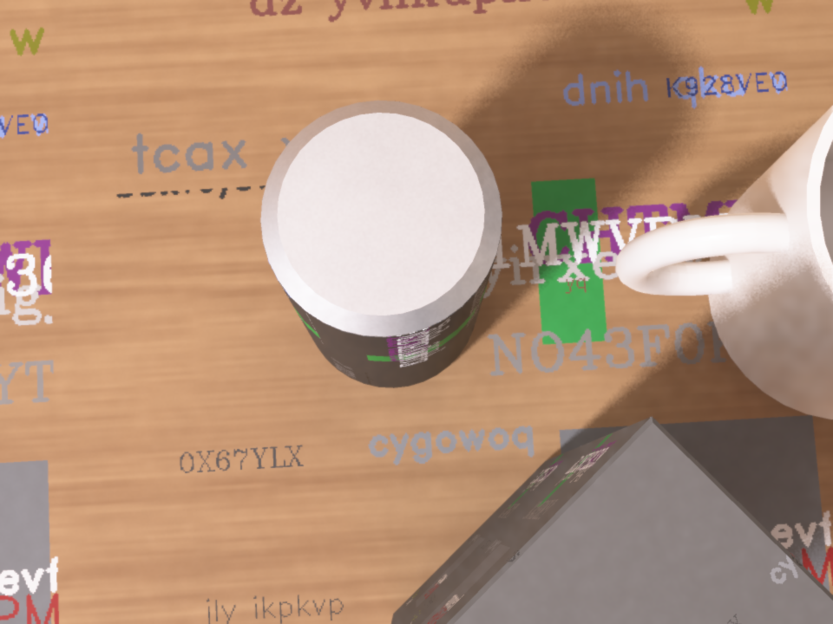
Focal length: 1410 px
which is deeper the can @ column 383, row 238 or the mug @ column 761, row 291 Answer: mug
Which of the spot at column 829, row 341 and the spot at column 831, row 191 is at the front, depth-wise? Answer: spot at column 829, row 341
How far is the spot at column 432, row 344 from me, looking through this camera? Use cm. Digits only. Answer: 34.3
